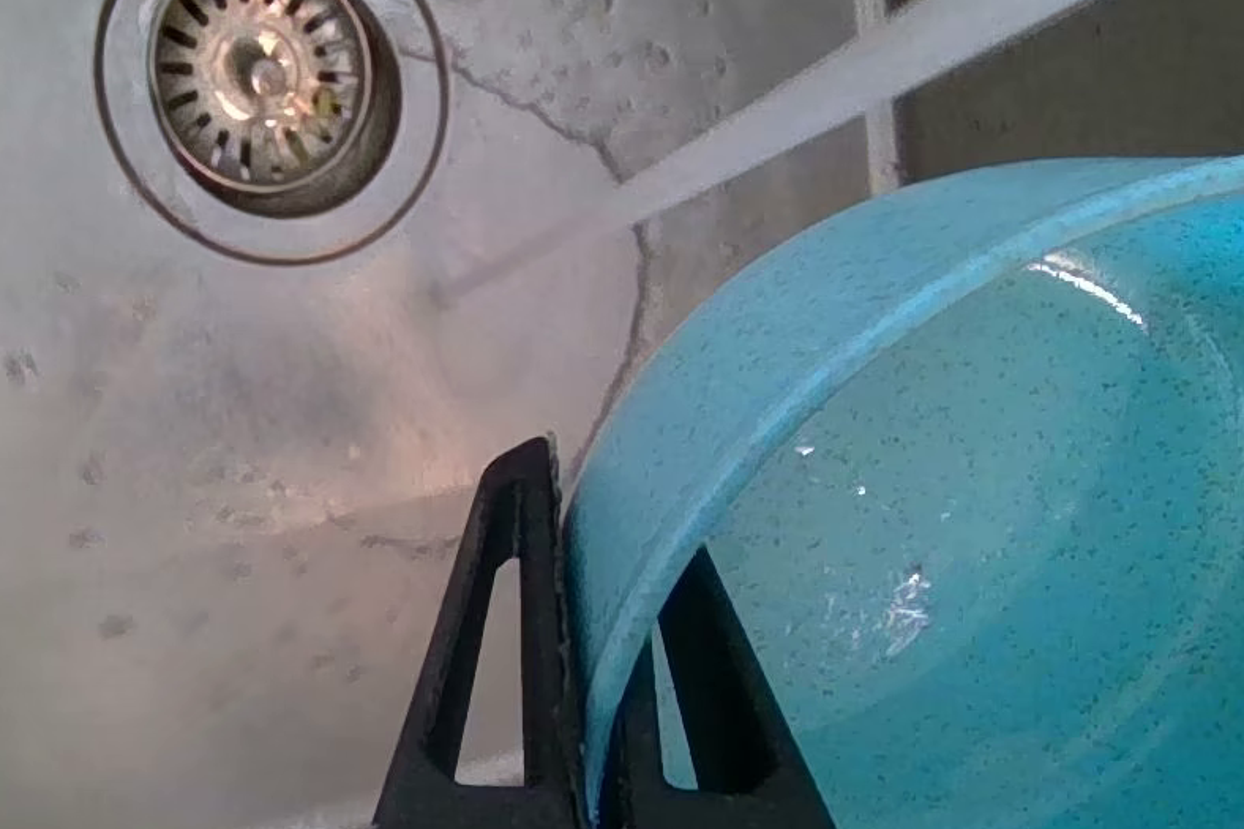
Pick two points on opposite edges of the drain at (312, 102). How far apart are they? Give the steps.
Actual span ≈ 12.3 cm
Opposite edges: (100, 102), (447, 102)
Apparent span = 447 - 100 = 347 px
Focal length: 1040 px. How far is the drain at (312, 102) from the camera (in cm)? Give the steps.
Distance from the camera = focal length × actual span / apparent span = 1040 × 12.3 / 347 = 36.9 cm
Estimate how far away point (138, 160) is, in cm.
35.4
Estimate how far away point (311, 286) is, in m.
0.38
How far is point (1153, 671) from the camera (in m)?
0.15
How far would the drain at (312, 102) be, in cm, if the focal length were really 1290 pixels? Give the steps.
Distance from the camera = focal length × actual span / apparent span = 1290 × 12.3 / 347 = 45.7 cm
